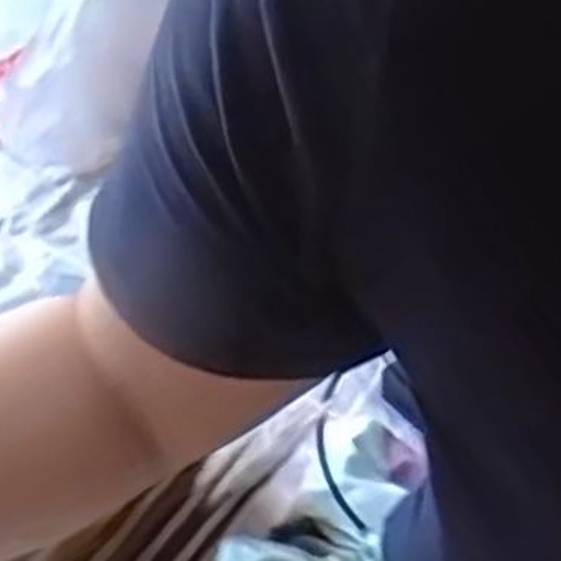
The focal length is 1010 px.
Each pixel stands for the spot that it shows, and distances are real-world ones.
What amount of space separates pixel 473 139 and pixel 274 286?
9.1 centimetres

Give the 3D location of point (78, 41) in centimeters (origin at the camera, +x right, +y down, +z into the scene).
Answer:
(-20.2, -23.8, 101.5)

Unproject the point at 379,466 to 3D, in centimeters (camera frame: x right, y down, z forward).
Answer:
(7.4, 13.9, 74.7)

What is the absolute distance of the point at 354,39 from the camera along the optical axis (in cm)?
24.4

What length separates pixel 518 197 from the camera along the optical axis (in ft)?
0.836

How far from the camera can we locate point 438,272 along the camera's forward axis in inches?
10.46

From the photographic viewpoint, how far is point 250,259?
0.313 meters

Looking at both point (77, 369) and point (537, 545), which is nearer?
point (537, 545)

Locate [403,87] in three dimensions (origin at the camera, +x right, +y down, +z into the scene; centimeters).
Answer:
(2.9, -4.6, 24.5)

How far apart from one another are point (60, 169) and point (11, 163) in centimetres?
5.3

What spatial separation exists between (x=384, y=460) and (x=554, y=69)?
0.540m

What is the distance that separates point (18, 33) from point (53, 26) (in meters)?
0.046

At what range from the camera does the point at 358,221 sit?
26.2 centimetres

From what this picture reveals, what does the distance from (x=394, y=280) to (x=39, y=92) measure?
822 millimetres

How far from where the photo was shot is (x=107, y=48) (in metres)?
1.035

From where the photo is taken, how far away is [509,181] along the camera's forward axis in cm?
25.3

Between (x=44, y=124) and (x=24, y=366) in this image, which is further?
(x=44, y=124)

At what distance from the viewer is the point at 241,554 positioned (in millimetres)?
533

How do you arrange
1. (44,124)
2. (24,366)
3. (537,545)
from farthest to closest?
(44,124)
(24,366)
(537,545)

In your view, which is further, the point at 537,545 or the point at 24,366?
the point at 24,366

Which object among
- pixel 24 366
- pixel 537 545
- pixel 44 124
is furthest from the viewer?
pixel 44 124

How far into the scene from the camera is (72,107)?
3.408ft
